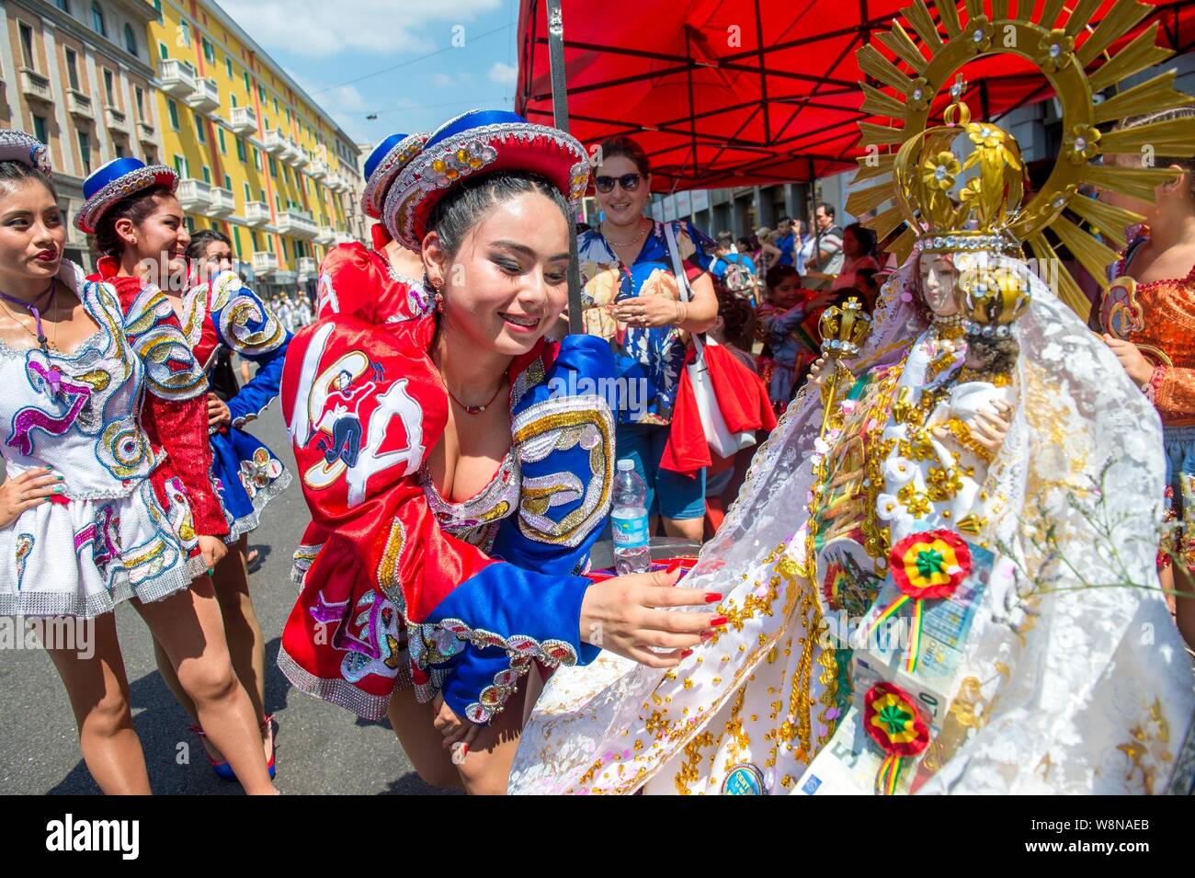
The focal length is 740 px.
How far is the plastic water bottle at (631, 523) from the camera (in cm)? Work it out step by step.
Endpoints: (627, 458), (633, 573)
Real size ≈ 39.0 cm
Apparent size = √((633 − 627)² + (573 − 458)²) = 115 px
Distance from the camera = focal length × real size / apparent size = 740 × 39.0 / 115 = 251.0 cm
